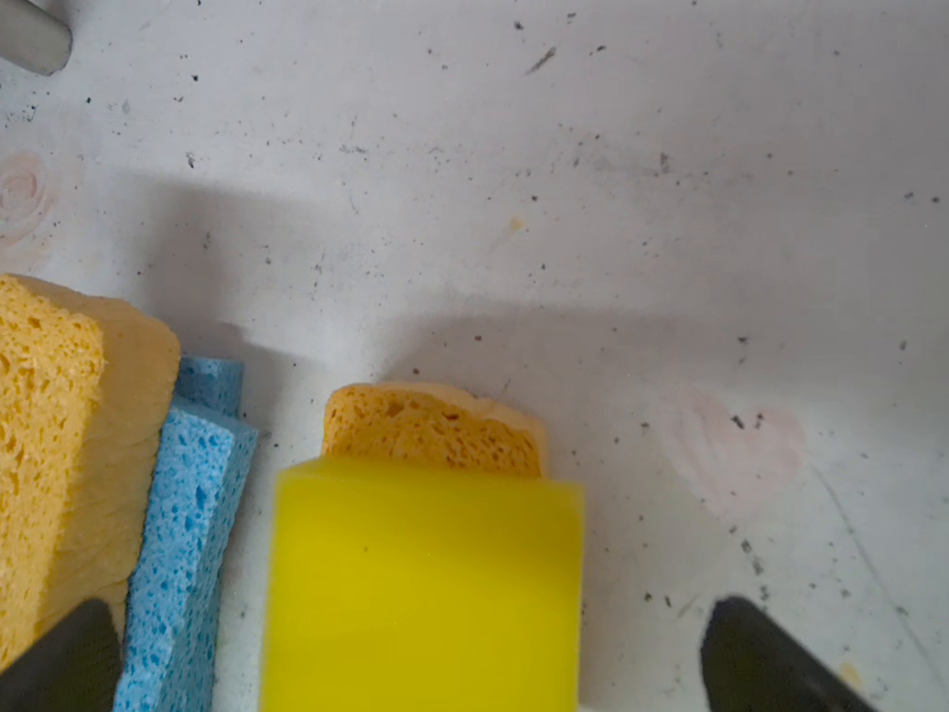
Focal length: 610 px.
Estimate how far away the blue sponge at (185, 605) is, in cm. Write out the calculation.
Real size: about 2.7 cm
Opposite edges: (128, 595), (217, 611)
Size in the image = sqrt((217 - 128)^2 + (611 - 595)^2) = 90 px
Distance from the camera = focal length * real size / size in the image = 610 * 2.7 / 90 = 18.3 cm
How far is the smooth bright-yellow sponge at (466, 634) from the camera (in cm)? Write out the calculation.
Real size: about 6.8 cm
Opposite edges: (265, 627), (577, 638)
Size in the image = sqrt((577 - 265)^2 + (638 - 627)^2) = 312 px
Distance from the camera = focal length * real size / size in the image = 610 * 6.8 / 312 = 13.3 cm
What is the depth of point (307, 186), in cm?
22.0
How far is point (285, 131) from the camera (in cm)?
22.5
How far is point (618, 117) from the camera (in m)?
0.190
